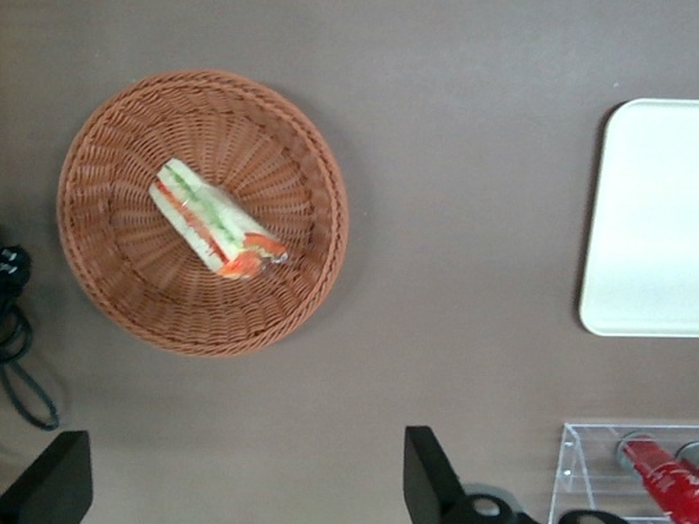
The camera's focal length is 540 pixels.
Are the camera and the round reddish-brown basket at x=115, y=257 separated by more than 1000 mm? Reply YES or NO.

NO

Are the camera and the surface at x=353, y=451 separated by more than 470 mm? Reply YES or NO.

YES

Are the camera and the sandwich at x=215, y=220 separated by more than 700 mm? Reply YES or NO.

NO

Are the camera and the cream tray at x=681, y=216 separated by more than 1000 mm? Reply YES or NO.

NO

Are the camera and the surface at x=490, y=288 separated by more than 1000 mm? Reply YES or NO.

NO

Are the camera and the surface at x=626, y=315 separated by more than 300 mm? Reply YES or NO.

YES

